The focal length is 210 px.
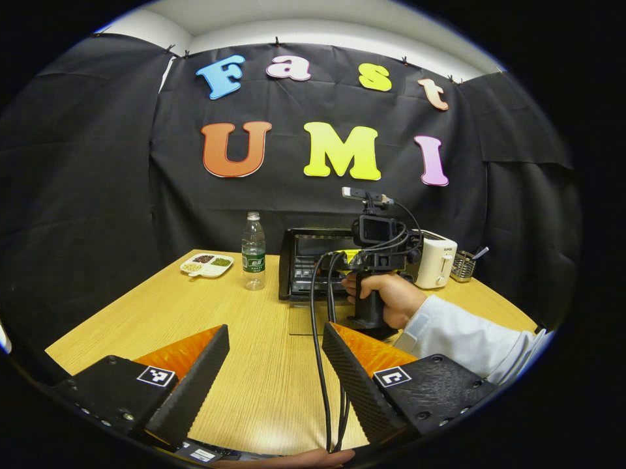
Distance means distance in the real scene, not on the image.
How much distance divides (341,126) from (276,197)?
488 mm

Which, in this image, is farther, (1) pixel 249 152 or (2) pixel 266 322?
(1) pixel 249 152

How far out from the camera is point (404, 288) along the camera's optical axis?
0.28 meters

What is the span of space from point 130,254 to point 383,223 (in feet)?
2.89

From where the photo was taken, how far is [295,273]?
51.8 cm

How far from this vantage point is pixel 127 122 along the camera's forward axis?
17.32 inches

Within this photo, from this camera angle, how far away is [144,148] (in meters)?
0.58

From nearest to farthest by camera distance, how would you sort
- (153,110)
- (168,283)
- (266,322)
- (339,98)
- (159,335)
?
(159,335)
(266,322)
(168,283)
(153,110)
(339,98)

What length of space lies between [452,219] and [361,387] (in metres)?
1.10

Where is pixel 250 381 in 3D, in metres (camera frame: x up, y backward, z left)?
(-0.243, -0.221, 0.080)

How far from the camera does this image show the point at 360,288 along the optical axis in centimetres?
31.1

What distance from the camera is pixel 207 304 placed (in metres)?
0.41

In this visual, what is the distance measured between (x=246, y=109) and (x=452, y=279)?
1.13m

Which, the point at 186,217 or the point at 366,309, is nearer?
the point at 366,309

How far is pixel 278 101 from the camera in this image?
2.511 ft

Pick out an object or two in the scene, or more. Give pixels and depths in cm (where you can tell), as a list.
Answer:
- black electric oven [289, 268]: 44.0 cm
- wooden table [126, 326]: 24.9 cm
- white toaster [435, 260]: 50.7 cm
- water bottle [253, 251]
- utensil holder [463, 266]

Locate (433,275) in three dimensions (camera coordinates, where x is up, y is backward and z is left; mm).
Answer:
(-129, -518, -353)

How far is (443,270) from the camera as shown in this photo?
510 millimetres
